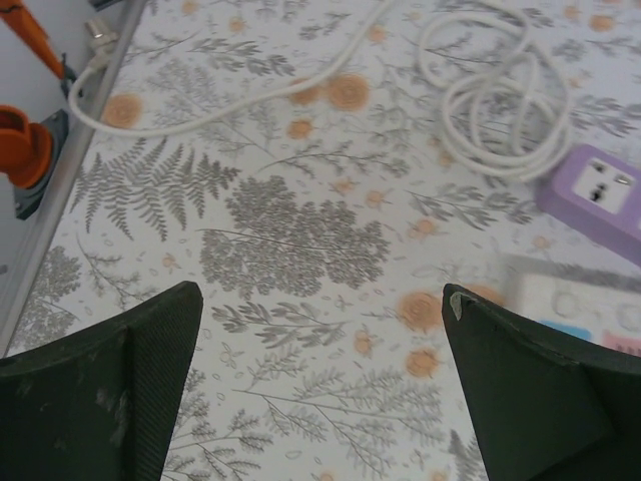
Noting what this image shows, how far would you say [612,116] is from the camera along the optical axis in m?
0.328

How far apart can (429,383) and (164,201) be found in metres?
0.266

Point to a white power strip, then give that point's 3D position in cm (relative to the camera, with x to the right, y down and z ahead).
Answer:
(576,302), at (17.7, 4.1, 26.5)

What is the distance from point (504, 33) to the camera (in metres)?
0.358

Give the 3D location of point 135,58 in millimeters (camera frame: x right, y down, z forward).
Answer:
(-182, -184, 392)

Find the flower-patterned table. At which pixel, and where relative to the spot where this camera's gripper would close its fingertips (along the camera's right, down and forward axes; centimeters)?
(291, 242), offset (-2.2, -1.8, 17.8)

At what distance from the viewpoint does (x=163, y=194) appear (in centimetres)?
35.0

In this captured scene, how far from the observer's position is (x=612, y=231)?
282 millimetres

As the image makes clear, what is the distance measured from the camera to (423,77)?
1.163 ft

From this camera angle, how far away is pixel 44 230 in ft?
1.189

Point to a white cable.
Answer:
(491, 95)

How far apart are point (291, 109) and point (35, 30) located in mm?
263

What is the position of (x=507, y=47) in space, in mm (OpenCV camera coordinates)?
(174, -176, 354)

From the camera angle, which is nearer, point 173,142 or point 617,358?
point 617,358

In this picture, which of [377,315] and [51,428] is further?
[377,315]

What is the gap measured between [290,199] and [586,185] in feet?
0.741

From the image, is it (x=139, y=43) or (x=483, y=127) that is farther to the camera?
(x=139, y=43)

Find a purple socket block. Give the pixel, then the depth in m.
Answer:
(596, 195), 0.283 m

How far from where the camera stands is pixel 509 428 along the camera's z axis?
0.095 m

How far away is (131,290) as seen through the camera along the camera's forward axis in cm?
33.1

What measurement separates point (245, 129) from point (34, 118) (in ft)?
0.734
